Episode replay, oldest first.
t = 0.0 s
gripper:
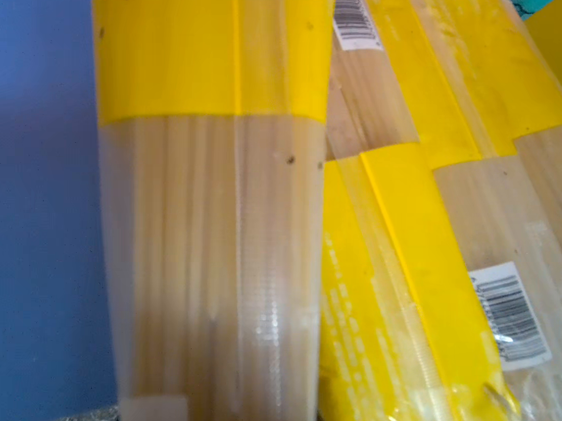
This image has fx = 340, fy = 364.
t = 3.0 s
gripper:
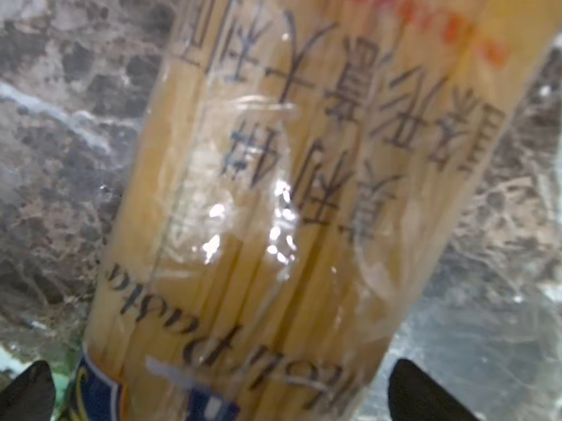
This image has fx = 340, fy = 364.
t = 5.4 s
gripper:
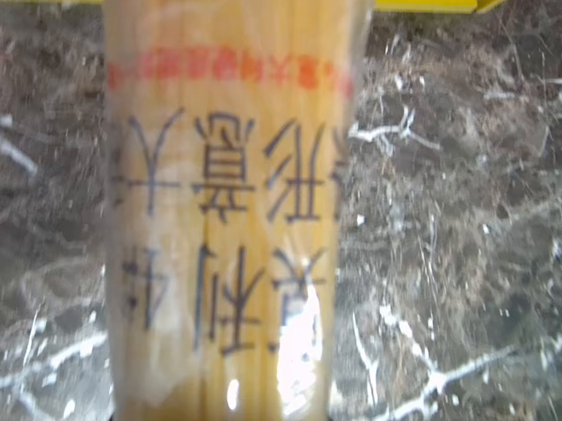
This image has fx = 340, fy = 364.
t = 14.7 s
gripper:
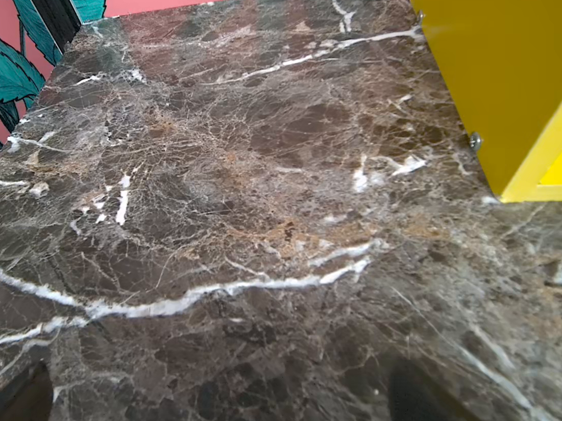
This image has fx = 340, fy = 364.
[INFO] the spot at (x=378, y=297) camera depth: 17.2 centimeters.
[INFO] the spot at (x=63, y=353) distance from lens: 16.0 centimeters.
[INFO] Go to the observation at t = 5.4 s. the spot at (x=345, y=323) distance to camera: 31.9 centimeters.
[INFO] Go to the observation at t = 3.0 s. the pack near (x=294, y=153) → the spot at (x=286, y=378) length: 4.5 centimeters.
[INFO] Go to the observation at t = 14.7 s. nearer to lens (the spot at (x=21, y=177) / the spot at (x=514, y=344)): The spot at (x=514, y=344).
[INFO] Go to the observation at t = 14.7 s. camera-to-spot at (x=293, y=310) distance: 17.0 centimeters.
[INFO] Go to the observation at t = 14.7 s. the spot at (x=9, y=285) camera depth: 18.2 centimeters.
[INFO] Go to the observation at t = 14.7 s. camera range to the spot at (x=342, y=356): 15.9 centimeters.
